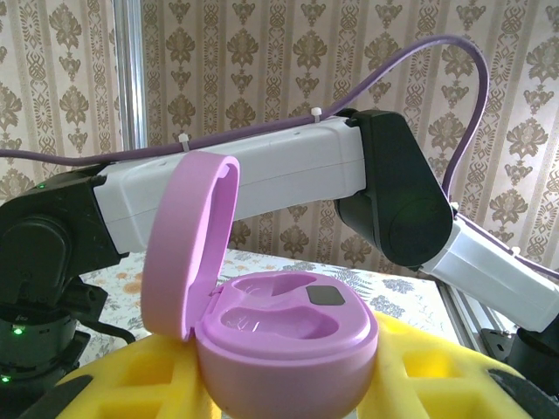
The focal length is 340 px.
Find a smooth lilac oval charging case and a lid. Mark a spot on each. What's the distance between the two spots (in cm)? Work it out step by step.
Smooth lilac oval charging case: pixel (286, 338), depth ≈ 6.1 cm
Lid: pixel (189, 237), depth ≈ 5.7 cm
Offset across the image ≈ 2.5 cm
Depth offset = 6.1 - 5.7 = 0.4 cm
Straight-line distance = √(offset across the image² + depth offset²) = √(2.5² + 0.4²) = 2.5 cm
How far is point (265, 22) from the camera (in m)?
0.678
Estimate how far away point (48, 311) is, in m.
0.230
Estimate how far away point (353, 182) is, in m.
0.251
